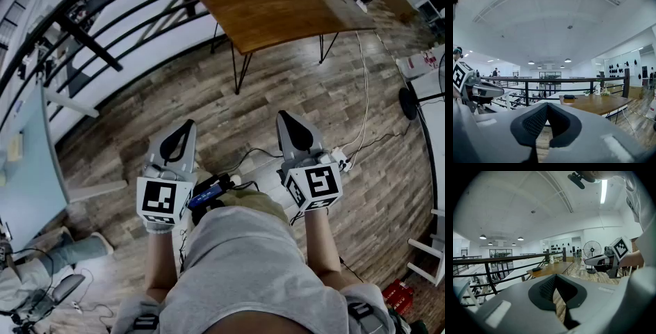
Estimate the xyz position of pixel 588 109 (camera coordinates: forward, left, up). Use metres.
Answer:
(0.527, -0.337, -0.285)

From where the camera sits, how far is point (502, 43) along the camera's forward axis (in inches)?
75.33

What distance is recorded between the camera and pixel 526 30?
5.696ft

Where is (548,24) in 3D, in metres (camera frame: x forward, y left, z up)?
(1.583, 0.179, 2.155)

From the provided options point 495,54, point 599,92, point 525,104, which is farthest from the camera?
point 495,54

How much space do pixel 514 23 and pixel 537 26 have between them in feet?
3.037

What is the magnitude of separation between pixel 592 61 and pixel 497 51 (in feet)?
20.448

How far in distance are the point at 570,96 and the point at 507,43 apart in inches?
143.57

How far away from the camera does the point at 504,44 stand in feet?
6.744

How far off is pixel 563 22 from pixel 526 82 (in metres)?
2.428

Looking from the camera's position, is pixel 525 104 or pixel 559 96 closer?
pixel 559 96

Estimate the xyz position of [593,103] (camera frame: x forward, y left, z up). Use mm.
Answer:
(643, -468, -277)

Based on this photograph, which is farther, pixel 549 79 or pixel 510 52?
pixel 510 52

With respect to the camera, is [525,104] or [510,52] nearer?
[525,104]

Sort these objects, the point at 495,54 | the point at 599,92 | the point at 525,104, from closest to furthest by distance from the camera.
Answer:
1. the point at 599,92
2. the point at 525,104
3. the point at 495,54

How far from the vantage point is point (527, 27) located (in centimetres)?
156.0

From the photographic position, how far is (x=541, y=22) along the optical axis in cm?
149.9

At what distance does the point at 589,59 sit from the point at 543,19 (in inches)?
129.46

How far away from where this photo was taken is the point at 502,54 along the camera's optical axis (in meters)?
2.785

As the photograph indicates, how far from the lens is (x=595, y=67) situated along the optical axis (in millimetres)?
3401

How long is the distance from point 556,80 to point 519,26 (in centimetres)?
252.9

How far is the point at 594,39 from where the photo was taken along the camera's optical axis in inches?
88.21

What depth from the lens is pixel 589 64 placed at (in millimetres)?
3646
